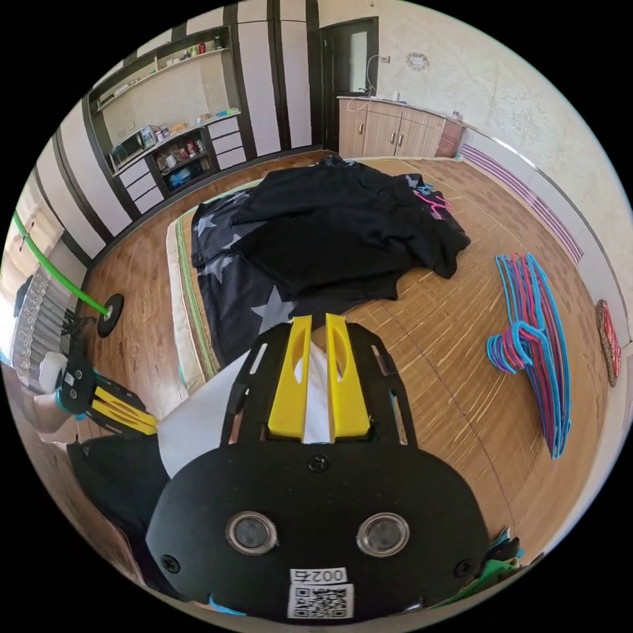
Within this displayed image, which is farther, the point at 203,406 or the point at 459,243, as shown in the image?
the point at 459,243

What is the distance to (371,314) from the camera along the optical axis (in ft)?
0.891

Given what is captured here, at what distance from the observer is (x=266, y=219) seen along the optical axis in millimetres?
369

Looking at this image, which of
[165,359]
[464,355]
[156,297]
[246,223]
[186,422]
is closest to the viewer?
[186,422]

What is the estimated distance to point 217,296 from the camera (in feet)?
0.939

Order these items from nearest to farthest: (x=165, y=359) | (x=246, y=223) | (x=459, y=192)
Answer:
(x=246, y=223), (x=459, y=192), (x=165, y=359)

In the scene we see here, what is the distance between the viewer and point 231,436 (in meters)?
0.056

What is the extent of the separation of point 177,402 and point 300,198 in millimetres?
1033

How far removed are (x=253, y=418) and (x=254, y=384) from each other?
0.052 feet

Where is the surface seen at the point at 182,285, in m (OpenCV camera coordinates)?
(-0.268, -0.069, 0.305)

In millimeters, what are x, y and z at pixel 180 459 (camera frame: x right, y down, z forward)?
(-185, 186, 163)

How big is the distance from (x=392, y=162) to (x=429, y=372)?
90.8 centimetres

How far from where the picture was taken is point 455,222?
15.40 inches

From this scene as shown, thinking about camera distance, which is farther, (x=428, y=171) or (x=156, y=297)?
(x=156, y=297)

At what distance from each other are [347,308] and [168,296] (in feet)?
4.127

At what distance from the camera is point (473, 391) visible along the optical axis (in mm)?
214

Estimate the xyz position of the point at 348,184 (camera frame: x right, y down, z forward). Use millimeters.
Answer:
(85, -387, 443)

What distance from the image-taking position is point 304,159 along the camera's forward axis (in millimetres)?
2016

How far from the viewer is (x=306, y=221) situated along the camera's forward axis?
0.350 m

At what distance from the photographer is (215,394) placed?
211mm

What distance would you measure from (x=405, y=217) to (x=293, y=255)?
0.234 meters

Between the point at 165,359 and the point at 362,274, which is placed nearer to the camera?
the point at 362,274

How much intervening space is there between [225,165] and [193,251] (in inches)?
97.49
